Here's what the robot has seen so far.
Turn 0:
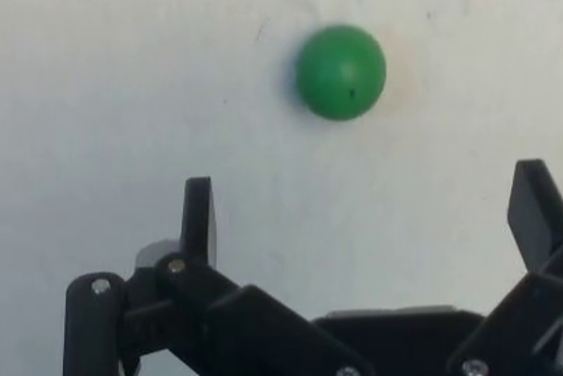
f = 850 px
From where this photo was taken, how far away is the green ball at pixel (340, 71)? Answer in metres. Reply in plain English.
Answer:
Close to 0.390 m.
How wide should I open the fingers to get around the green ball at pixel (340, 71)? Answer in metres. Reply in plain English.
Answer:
Best guess: 0.042 m.
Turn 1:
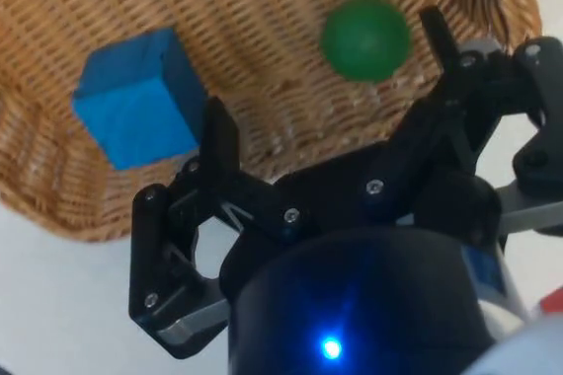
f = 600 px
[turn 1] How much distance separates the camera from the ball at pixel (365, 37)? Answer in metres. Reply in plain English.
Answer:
0.293 m, roughly.
